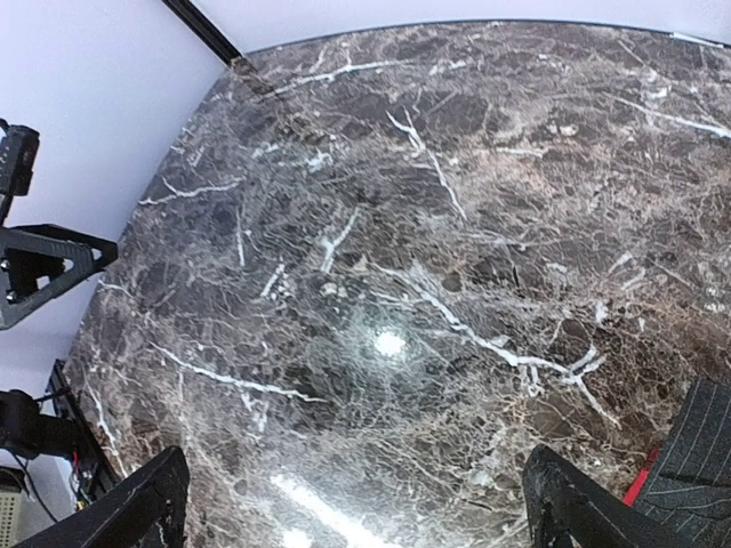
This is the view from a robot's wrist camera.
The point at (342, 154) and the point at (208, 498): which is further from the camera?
The point at (342, 154).
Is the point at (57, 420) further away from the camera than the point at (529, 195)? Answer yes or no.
Yes.
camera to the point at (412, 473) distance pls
0.250m.
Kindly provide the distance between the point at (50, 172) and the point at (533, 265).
0.724m.
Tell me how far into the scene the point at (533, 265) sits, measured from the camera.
0.268m.
